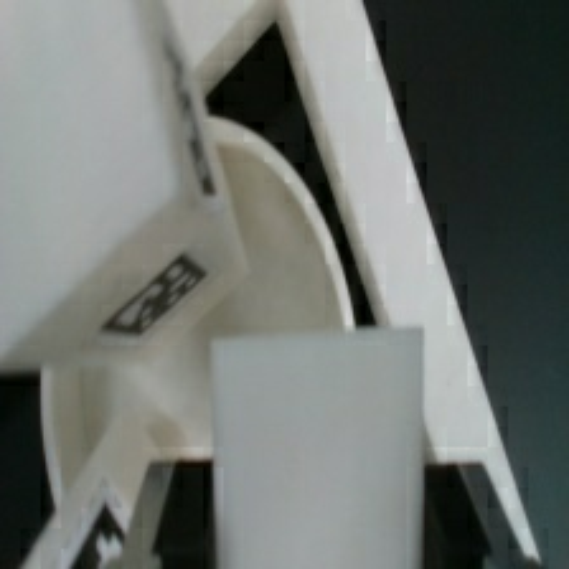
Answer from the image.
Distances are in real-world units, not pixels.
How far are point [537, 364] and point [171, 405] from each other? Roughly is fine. approx. 15cm
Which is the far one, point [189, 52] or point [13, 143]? point [189, 52]
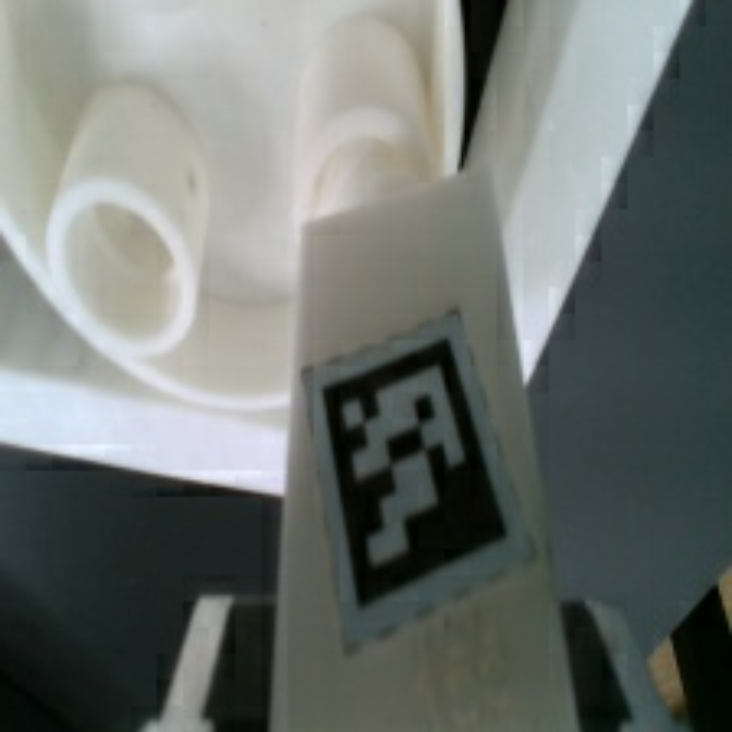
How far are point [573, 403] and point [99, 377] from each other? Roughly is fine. approx. 16cm
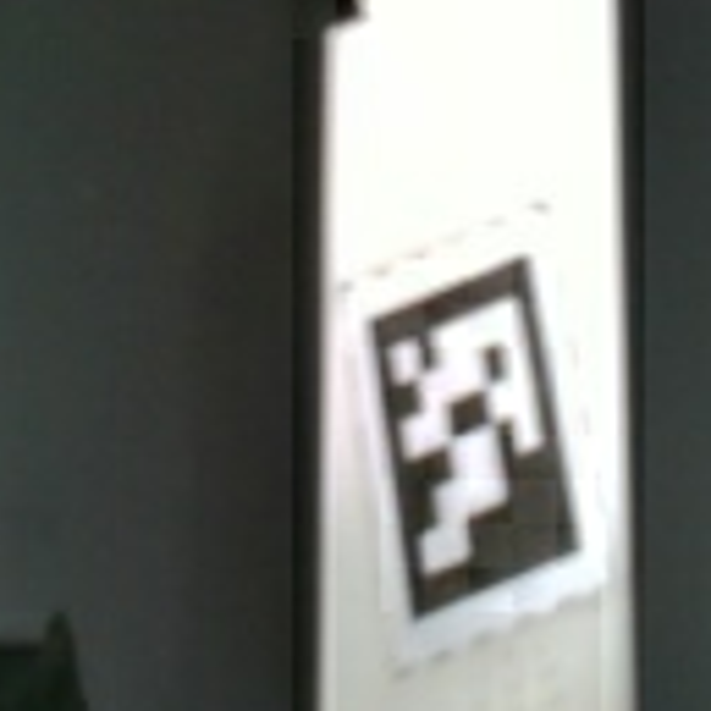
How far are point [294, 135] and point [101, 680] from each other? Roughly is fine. approx. 5cm
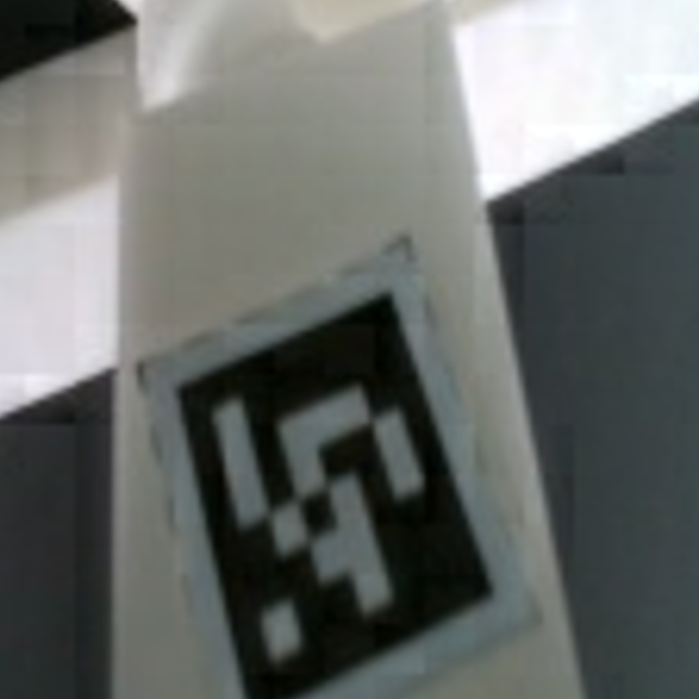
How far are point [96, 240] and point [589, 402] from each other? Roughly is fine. approx. 13cm
